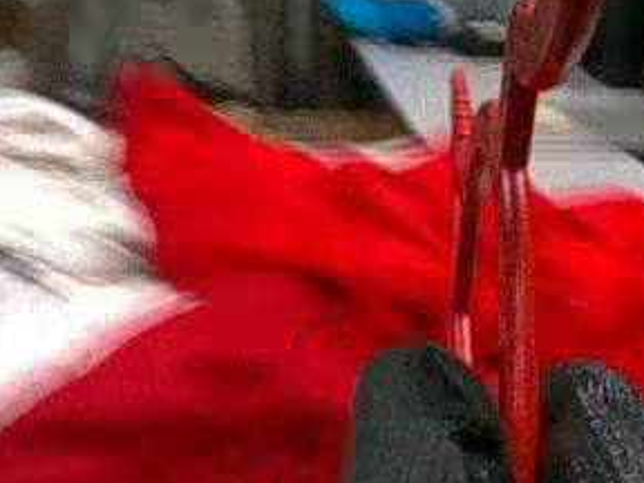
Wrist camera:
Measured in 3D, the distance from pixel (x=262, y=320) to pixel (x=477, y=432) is 29.7 cm.
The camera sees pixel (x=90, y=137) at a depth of 49.7 cm.
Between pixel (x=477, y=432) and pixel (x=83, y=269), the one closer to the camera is pixel (x=477, y=432).
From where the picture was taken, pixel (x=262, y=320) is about 36.8 cm away.
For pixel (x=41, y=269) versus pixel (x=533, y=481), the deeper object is pixel (x=41, y=269).
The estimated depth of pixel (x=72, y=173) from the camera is 47.0 cm.
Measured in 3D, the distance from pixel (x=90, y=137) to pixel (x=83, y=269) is 10.7 cm.
